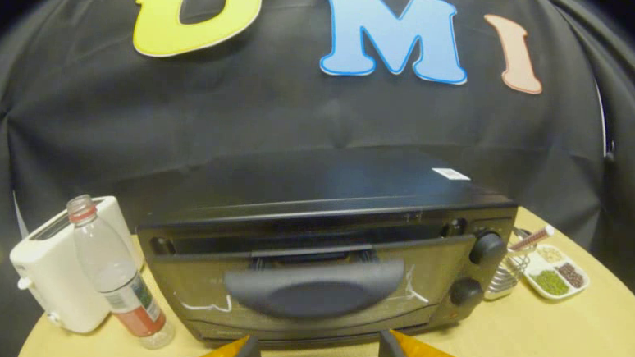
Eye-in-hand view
**Seen from the camera, which is farther off, point [163, 236] or point [130, 327]?**
I think point [130, 327].

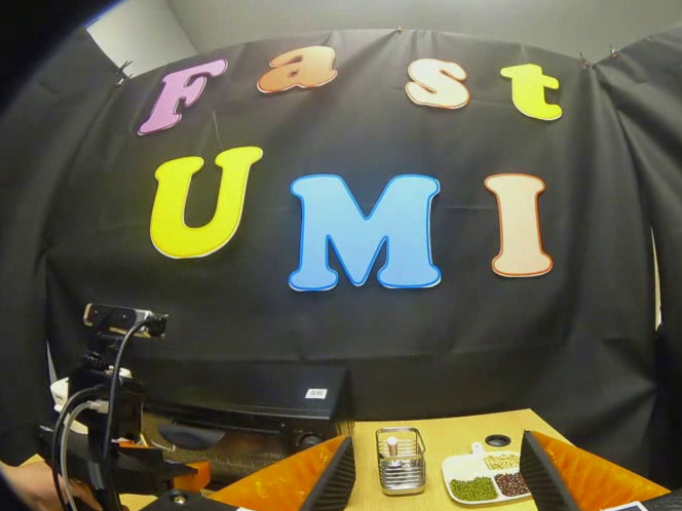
**Seen from the camera, which is farther off, point [597, 304] or point [514, 488]?**
I think point [597, 304].

